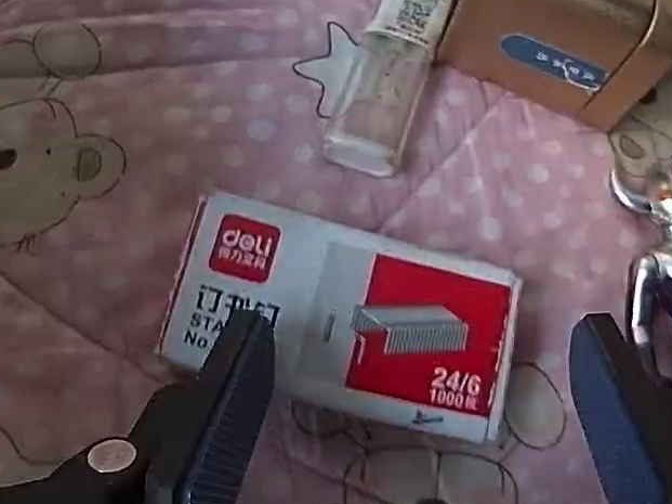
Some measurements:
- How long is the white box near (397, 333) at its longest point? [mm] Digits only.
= 69
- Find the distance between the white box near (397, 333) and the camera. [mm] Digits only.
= 129
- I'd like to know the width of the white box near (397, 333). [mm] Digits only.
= 36
